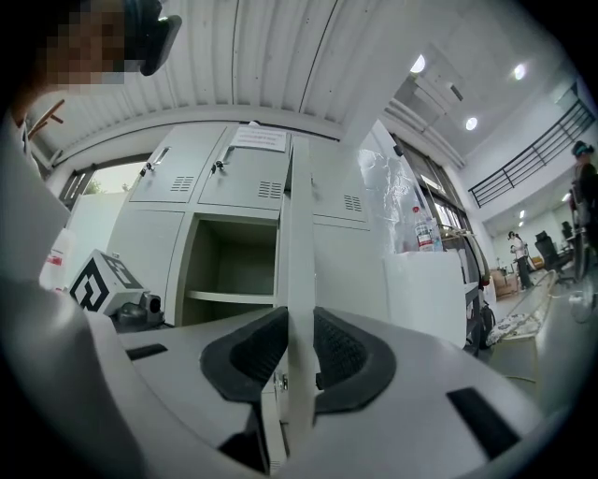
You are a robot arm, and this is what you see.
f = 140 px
<question>Find the depth of pixel x=319, y=265. Report lengths in mm. No need to be exact. Number only.</question>
<answer>373</answer>
<question>Pixel x=311, y=280 vs pixel x=340, y=301: is the first one farther from the camera? Answer yes or no.</question>
<answer>no</answer>
<question>What depth would a depth sensor at the camera report for pixel x=347, y=165 (mm)? No need to be exact. Number only.</question>
<answer>563</answer>
<question>how far is pixel x=319, y=265 from pixel x=346, y=242 in real life
Report lengths in mm. No need to be exact. Number only.</question>
<answer>116</answer>
<question>depth of pixel x=346, y=242
Report lengths in mm. No need to be exact. Number only.</question>
<answer>419</answer>
<question>Where along the depth axis is pixel x=361, y=242, counting from the camera (mm)? No need to be exact. Number only.</question>
<answer>433</answer>
<question>camera to pixel x=370, y=283 distance pls
Report lengths in mm. No need to be exact. Number only.</question>
<answer>390</answer>
